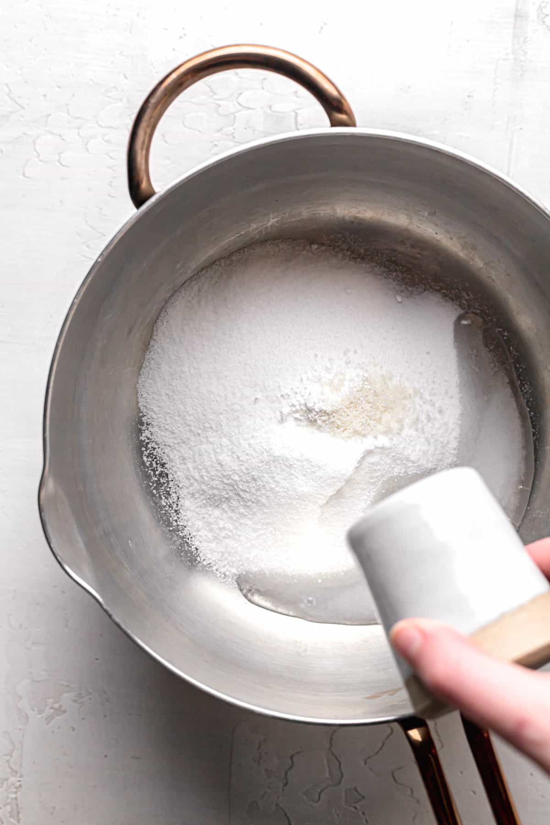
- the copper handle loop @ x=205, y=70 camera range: 34.2 cm
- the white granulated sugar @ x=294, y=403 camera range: 40.7 cm
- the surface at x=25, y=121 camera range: 40.9 cm
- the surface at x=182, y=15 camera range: 40.8 cm
